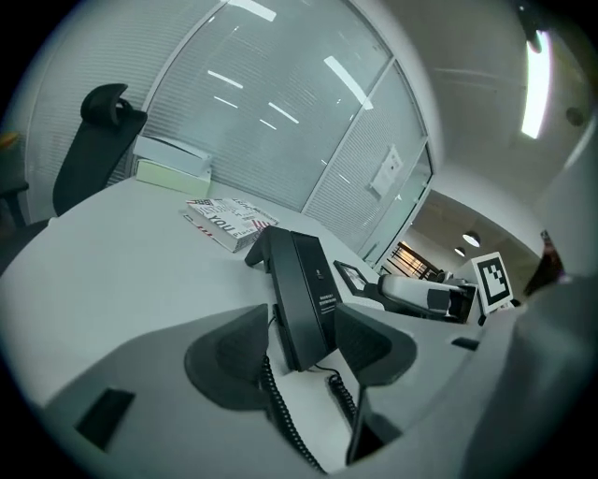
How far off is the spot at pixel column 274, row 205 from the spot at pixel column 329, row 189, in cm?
47.0
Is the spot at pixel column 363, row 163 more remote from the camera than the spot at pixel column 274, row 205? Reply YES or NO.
YES
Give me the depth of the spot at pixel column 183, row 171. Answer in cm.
33.9
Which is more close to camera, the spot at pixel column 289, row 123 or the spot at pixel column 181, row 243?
spot at pixel column 181, row 243
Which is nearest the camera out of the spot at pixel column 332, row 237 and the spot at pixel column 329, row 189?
spot at pixel column 332, row 237
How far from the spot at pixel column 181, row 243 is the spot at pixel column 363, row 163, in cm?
127.4
